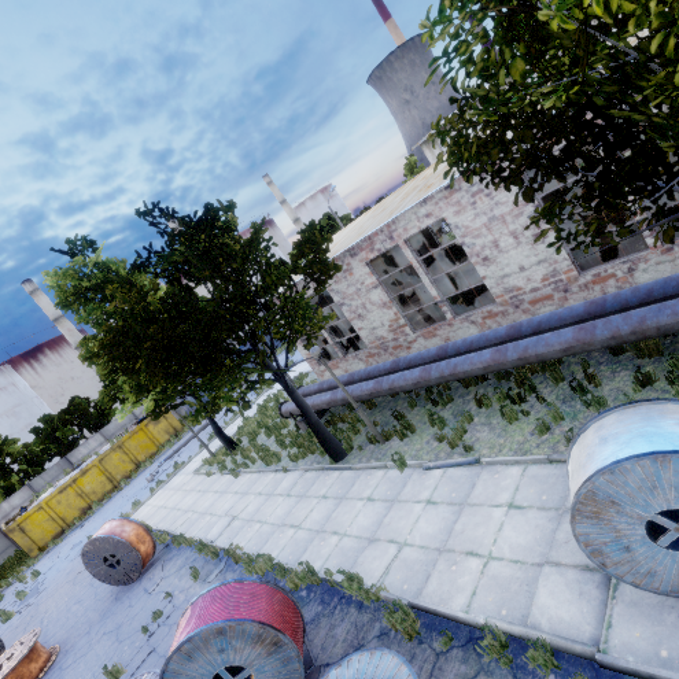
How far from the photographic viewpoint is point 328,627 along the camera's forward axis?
806cm

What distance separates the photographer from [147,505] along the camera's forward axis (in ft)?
77.8

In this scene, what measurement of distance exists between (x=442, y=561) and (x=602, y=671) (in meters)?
3.05

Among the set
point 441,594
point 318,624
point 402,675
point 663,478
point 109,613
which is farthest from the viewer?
point 109,613

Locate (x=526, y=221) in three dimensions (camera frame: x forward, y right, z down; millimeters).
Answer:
(11020, 4921, -3109)

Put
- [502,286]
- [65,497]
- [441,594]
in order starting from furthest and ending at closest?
[65,497] > [502,286] > [441,594]

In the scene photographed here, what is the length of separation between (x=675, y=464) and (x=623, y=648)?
7.80 feet

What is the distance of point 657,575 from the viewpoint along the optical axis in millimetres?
4717

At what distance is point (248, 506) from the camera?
49.4 ft

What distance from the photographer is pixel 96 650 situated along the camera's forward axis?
13.2 metres

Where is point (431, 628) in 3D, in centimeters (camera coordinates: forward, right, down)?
(663, 140, 431)

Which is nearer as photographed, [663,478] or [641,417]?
[663,478]

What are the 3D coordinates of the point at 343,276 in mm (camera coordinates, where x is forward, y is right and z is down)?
(16386, 222, -2393)

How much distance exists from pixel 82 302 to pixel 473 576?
19.5m

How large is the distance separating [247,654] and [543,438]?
246 inches

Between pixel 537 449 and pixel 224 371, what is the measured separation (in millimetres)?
7007

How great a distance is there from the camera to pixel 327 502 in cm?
1190

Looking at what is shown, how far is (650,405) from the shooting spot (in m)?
4.61

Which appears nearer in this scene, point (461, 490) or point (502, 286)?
point (461, 490)

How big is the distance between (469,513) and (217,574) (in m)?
7.70

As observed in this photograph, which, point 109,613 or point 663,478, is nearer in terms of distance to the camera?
point 663,478

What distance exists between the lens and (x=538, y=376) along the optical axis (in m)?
10.4

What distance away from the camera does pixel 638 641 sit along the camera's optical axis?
473 cm
